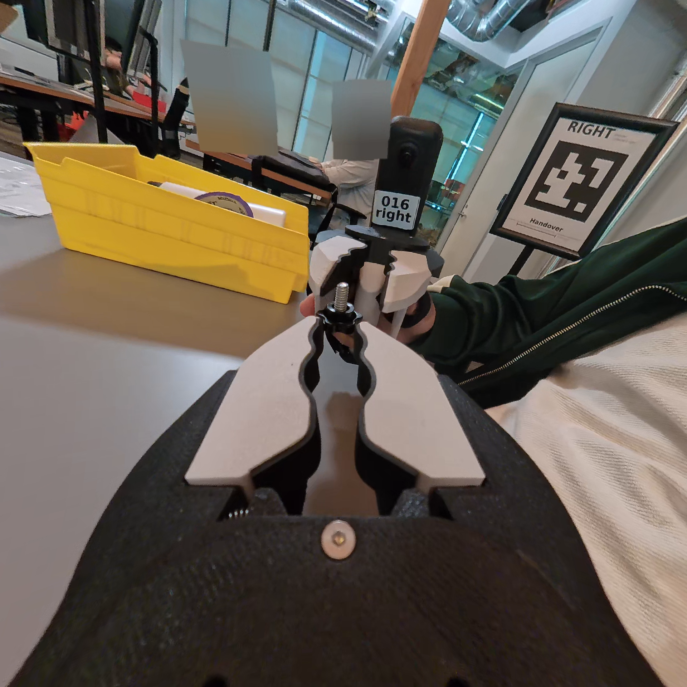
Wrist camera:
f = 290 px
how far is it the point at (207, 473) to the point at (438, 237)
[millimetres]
4696 mm
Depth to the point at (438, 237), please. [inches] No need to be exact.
167 in
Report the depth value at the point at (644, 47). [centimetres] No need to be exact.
207 cm
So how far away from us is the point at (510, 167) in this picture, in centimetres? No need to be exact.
301 cm
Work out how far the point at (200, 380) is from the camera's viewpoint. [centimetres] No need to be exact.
24 cm
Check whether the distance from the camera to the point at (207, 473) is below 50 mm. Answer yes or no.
no
